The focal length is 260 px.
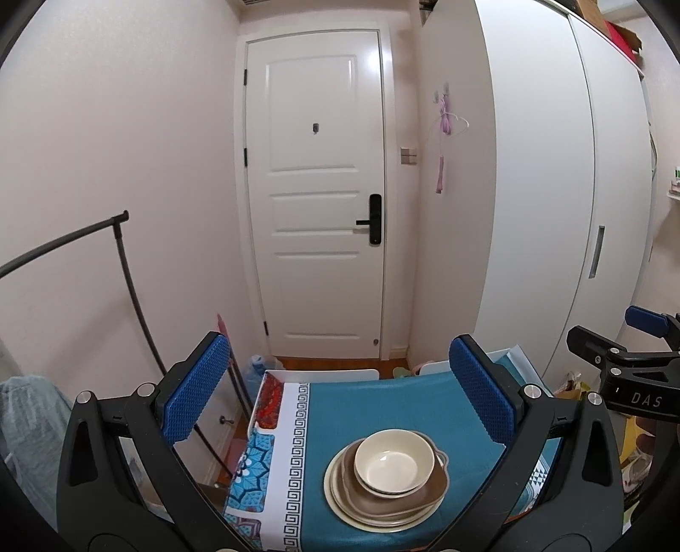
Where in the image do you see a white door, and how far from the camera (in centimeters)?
[317, 200], 137.5 centimeters

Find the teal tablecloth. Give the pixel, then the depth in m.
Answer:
(374,408), 0.537 m

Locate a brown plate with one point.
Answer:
(419,495)

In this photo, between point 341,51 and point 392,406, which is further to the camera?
point 341,51

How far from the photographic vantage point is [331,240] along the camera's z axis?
1444 millimetres

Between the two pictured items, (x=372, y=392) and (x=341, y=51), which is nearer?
(x=372, y=392)

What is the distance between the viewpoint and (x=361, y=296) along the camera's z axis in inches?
60.56

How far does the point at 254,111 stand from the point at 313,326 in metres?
1.364

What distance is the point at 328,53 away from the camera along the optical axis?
106.6 cm

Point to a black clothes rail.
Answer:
[128,272]

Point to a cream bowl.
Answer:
(393,463)

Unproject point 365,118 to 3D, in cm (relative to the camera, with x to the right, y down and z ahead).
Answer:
(13.4, -79.3, 119.2)

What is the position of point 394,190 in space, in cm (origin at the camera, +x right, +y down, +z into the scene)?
(28.9, -42.5, 131.7)

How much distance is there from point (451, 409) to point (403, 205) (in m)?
1.076

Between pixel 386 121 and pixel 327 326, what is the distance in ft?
4.143

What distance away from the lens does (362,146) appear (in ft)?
4.091

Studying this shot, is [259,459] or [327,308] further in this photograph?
[327,308]

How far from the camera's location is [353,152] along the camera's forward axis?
4.146ft

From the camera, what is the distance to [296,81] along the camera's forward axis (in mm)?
1142

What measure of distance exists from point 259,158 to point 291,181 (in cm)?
23.8

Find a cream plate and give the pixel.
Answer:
(340,501)

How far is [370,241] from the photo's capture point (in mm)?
1423

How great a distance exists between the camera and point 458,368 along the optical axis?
97 millimetres
